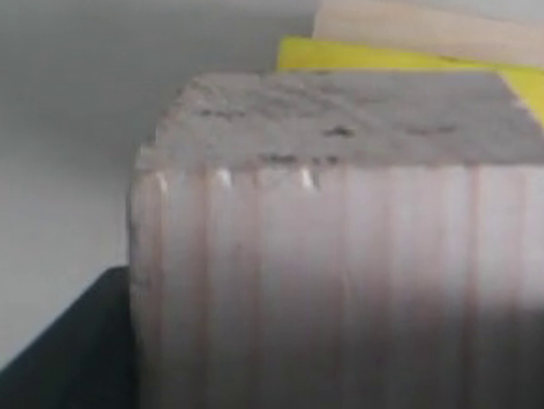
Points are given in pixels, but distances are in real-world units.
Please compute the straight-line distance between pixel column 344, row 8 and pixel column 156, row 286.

208 millimetres

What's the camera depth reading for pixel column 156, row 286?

99 millimetres

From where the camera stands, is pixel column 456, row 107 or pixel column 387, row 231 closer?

pixel column 387, row 231

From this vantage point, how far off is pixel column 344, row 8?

292 millimetres

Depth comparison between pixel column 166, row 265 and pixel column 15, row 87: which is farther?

pixel column 15, row 87

